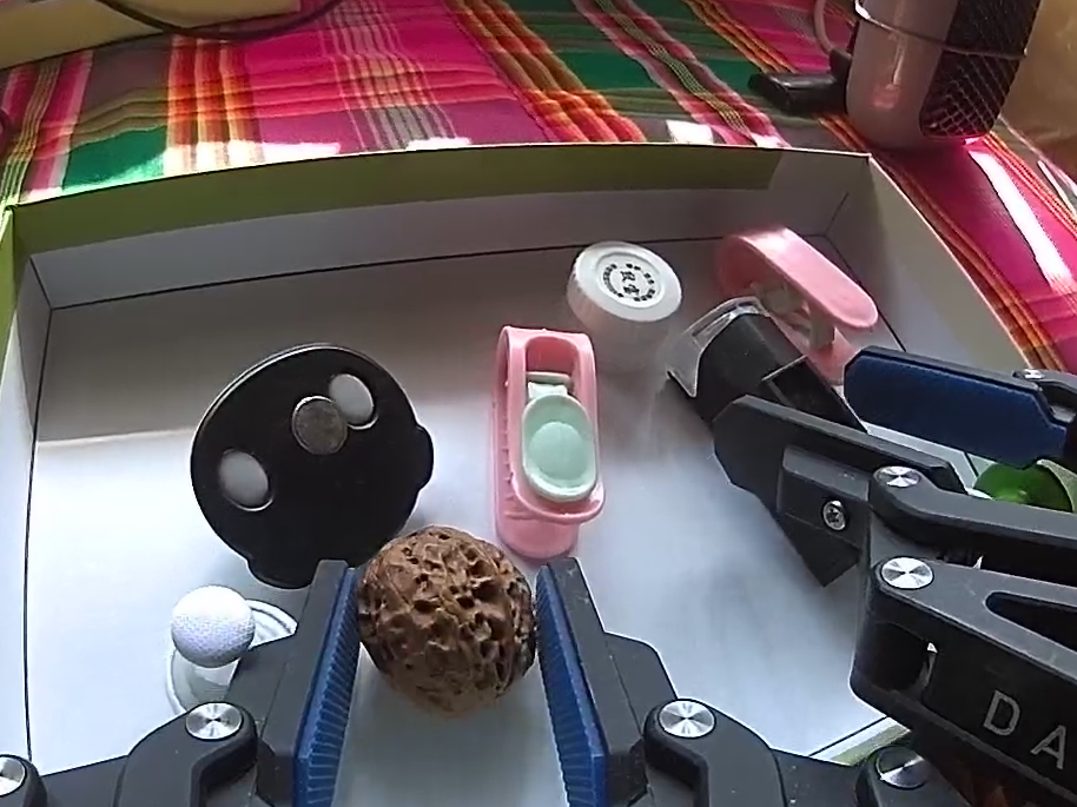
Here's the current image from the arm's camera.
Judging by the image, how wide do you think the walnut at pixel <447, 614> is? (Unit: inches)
Approximately 1.1 in

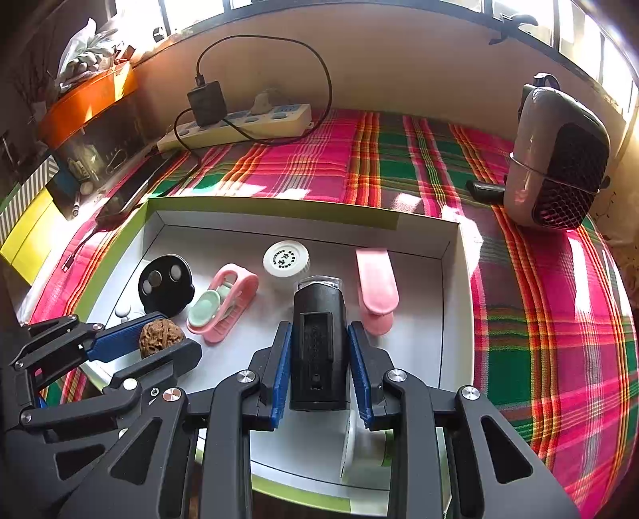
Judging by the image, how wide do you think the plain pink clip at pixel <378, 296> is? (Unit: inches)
Approximately 0.8 in

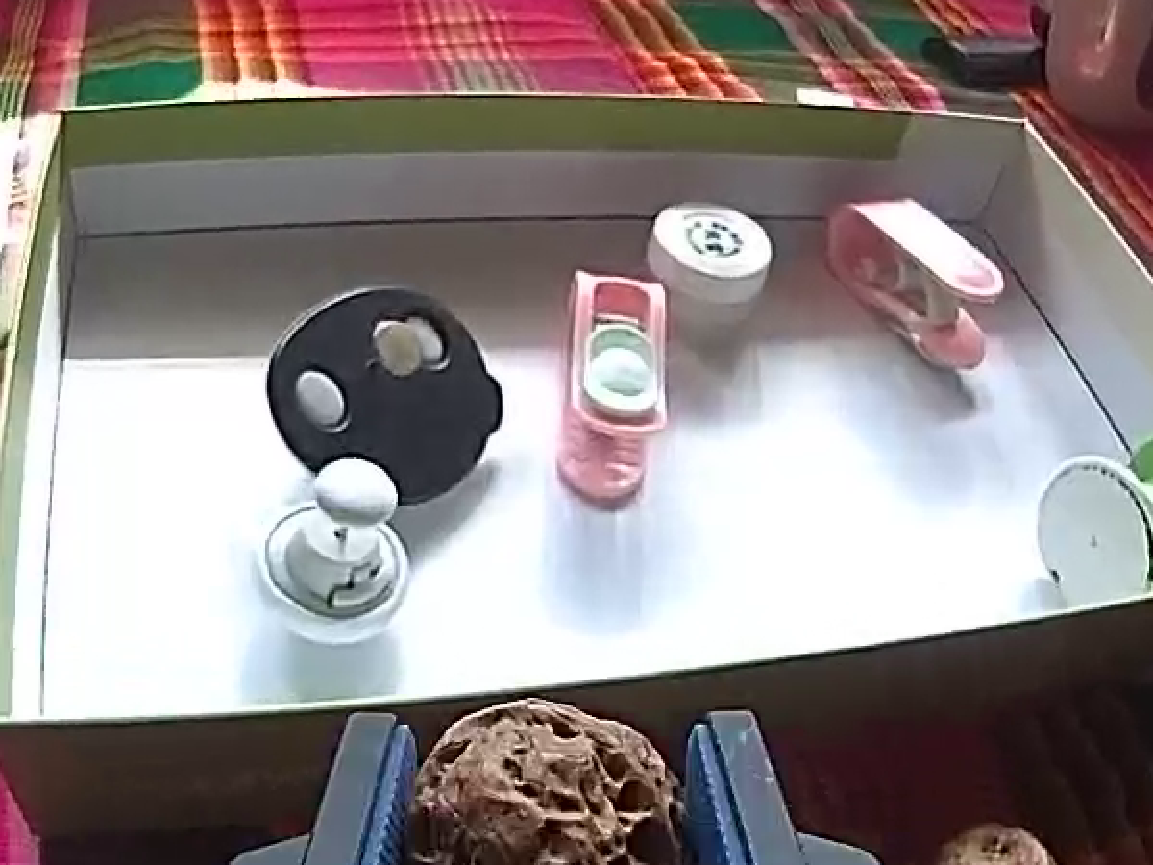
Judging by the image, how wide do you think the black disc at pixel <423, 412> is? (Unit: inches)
Approximately 1.6 in

